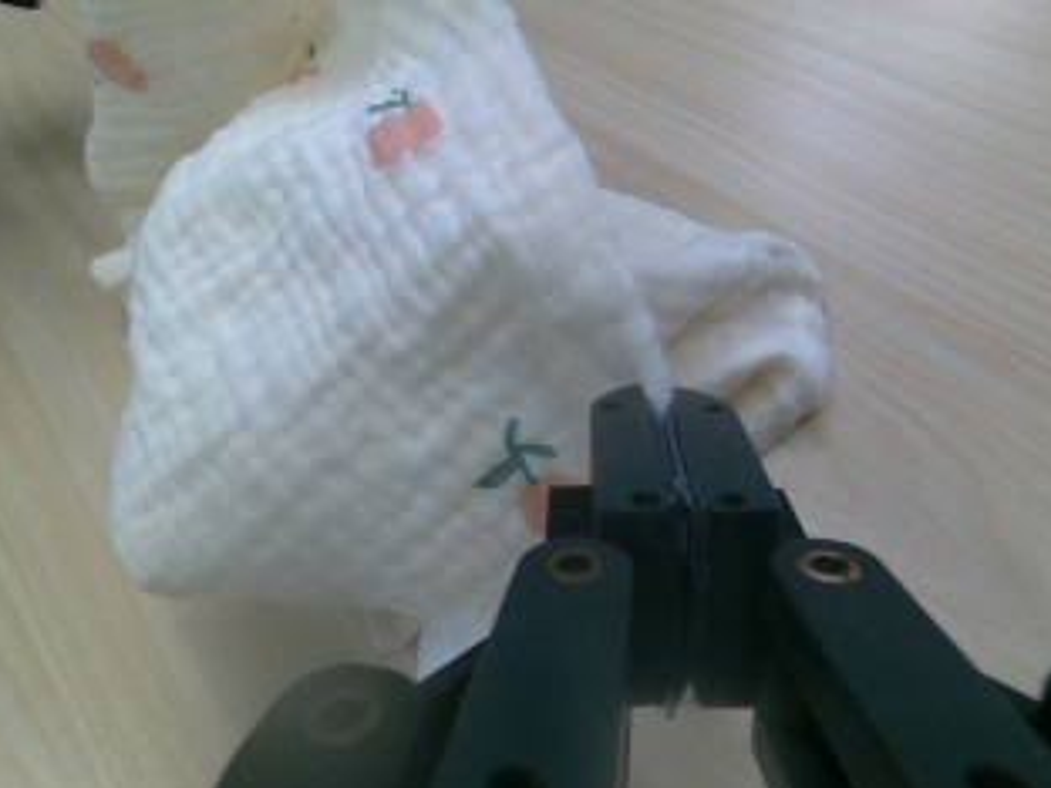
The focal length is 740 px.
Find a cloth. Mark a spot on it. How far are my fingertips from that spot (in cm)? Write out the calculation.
Where the fingertips would meet: pixel (649, 446), depth ~ 11.2 cm
Cloth: pixel (402, 287), depth ~ 10.1 cm
Ahead = object depth - fingertip depth = 10.1 - 11.2 = -1.1 cm
Right of the fingertips ~ -3.5 cm
Down from the fingertips ~ -2.2 cm
Distance = sqrt(ahead**2 + right**2 + down**2) = sqrt((-1.1)**2 + (-3.5)**2 + (-2.2)**2) = 4.3 cm
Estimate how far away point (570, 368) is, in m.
0.11
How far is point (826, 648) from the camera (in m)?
0.06
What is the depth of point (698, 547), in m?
0.08
